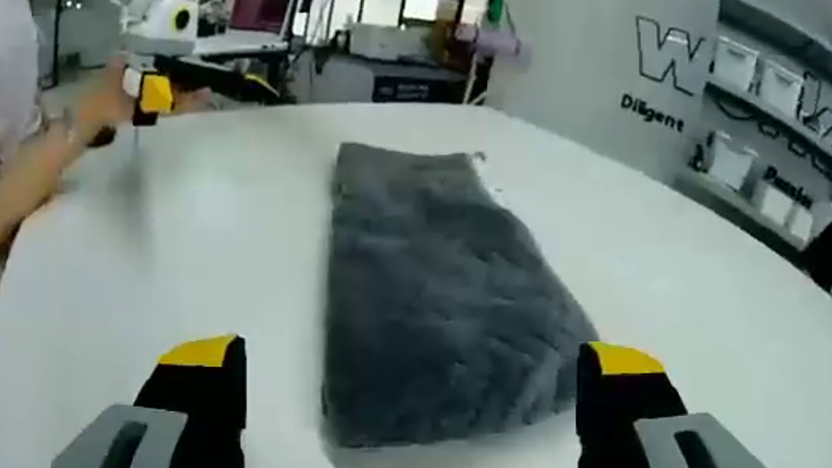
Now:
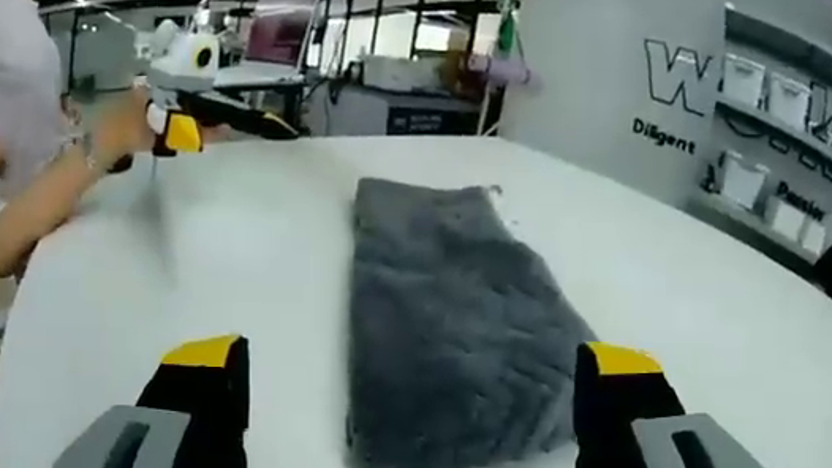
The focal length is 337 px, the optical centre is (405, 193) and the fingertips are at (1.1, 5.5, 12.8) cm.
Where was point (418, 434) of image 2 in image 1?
[395, 403]
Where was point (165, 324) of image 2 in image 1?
[147, 302]
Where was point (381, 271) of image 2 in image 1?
[361, 235]
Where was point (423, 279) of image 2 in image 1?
[404, 243]
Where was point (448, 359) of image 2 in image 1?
[428, 328]
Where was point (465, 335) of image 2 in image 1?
[446, 303]
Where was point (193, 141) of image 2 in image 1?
[166, 99]
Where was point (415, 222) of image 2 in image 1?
[396, 186]
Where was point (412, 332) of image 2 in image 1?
[391, 299]
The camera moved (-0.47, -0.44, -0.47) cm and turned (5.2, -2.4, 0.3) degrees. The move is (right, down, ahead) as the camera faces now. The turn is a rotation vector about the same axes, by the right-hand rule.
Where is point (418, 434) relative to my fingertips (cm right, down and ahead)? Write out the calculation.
Same point in image 1: (395, 403)
Lens distortion: too large to triangulate
Depth by eye: about 13.4 cm
Right of the camera: about 0.6 cm
Down from the camera: about 11.8 cm
Offset = (right, down, depth) - fingertips = (0.6, 11.8, 13.4) - (1.1, 5.5, 12.8) = (-0.5, 6.3, 0.6) cm
If I closed now, would that point be between the fingertips? no
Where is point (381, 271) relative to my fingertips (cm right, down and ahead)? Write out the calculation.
Same point in image 1: (361, 235)
Lens distortion: small
Without the rotation = (361, 235) rotated by (-5.2, 2.4, -0.3) degrees = (375, 266)
Disparity in x = 375 - 381 = -6 px, too small to triangulate
Depth by eye: about 25.8 cm
Right of the camera = (x - centre x) * depth / focal length = (381 - 405) * 25.8 / 337 = -1.8 cm
Down from the camera = (y - centre y) * depth / focal length = (271 - 193) * 25.8 / 337 = 6.0 cm
Offset = (right, down, depth) - fingertips = (-1.8, 6.0, 25.8) - (1.1, 5.5, 12.8) = (-2.9, 0.5, 13.0) cm
If I closed now, would that point be between the fingertips? no
